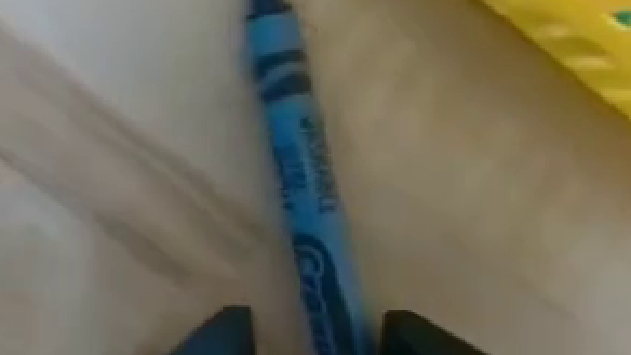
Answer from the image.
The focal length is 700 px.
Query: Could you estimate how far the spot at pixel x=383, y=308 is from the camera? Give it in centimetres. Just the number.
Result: 9.5
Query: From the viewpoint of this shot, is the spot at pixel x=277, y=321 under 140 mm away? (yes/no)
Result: Yes
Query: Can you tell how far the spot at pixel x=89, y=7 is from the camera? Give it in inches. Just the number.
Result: 3.3
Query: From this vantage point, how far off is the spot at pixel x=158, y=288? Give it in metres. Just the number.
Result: 0.088
